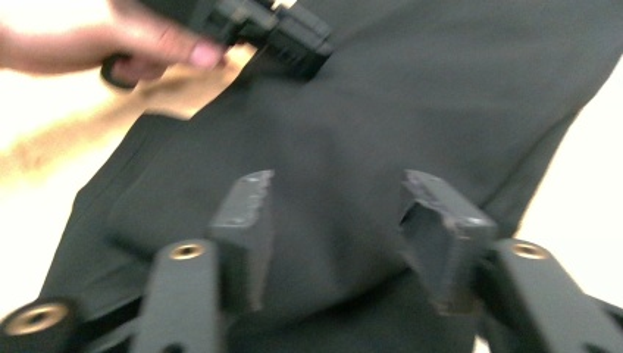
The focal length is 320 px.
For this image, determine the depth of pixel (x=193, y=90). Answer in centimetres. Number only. 28.5
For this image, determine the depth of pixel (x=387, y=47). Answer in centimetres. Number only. 25.4
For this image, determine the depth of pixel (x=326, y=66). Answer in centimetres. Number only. 25.5
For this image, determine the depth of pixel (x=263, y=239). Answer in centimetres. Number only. 8.6
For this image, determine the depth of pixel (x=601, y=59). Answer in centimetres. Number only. 20.9
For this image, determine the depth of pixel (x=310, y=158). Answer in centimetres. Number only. 21.7
